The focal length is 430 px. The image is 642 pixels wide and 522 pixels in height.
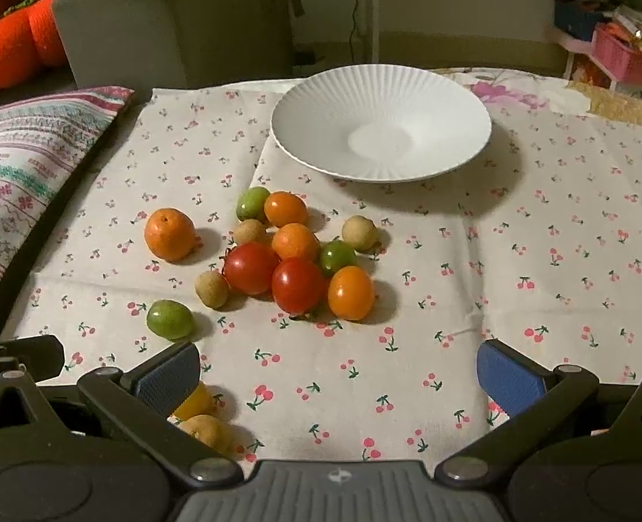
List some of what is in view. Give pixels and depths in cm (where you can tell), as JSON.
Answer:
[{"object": "tan fruit", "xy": [206, 429], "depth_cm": 22.8}, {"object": "yellow tomato", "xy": [195, 403]}, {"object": "fluted white ceramic plate", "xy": [319, 106], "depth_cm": 43.1}]

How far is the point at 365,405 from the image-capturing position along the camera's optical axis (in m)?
0.252

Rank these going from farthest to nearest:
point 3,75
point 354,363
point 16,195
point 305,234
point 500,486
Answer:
point 3,75 → point 16,195 → point 305,234 → point 354,363 → point 500,486

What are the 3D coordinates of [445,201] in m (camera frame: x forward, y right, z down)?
(0.363, 0.109, -0.052)

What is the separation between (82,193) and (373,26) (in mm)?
768

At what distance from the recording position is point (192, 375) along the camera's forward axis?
0.385ft

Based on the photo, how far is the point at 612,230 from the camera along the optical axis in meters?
0.326

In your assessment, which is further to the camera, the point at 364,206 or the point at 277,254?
the point at 364,206

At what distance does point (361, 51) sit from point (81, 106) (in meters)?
0.915

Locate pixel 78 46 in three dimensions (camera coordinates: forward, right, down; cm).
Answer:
(46.5, -33.8, -28.9)

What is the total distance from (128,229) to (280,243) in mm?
165

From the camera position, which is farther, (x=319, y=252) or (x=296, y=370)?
(x=319, y=252)

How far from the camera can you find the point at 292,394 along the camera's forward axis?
261 mm

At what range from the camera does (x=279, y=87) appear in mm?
512

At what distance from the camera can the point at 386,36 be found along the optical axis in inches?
49.28

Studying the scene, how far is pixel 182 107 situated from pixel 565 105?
1.635ft

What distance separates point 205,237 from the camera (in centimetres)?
35.7

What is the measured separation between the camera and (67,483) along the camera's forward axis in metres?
0.048
